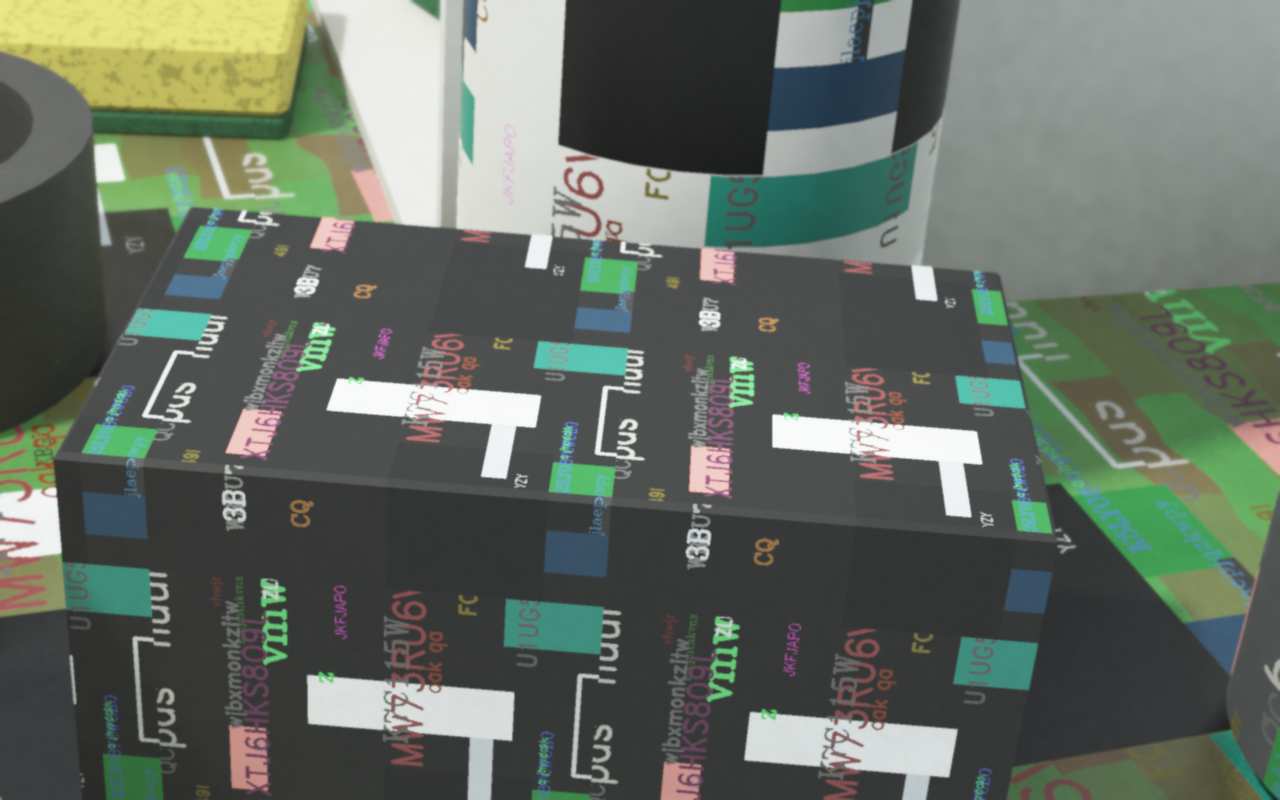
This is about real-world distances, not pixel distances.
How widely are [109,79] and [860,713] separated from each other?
321mm

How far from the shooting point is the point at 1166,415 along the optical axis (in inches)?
17.74

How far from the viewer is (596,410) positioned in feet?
0.932

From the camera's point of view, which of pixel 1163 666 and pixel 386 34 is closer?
pixel 1163 666

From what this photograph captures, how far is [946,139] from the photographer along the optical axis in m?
0.465

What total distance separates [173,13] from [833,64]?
253 millimetres

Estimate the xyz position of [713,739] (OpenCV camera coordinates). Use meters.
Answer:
(0.010, 0.045, 0.284)

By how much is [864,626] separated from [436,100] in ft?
1.034

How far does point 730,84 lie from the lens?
34.1cm

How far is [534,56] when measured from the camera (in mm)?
352

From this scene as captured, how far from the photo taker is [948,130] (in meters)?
0.464

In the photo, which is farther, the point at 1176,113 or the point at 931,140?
the point at 1176,113

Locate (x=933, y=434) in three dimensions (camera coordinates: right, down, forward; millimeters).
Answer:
(39, 5, 285)

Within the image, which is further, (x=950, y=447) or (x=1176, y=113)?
(x=1176, y=113)

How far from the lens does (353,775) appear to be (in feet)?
0.952

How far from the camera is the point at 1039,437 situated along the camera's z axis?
0.439 meters

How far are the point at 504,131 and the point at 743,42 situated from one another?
4.9 centimetres
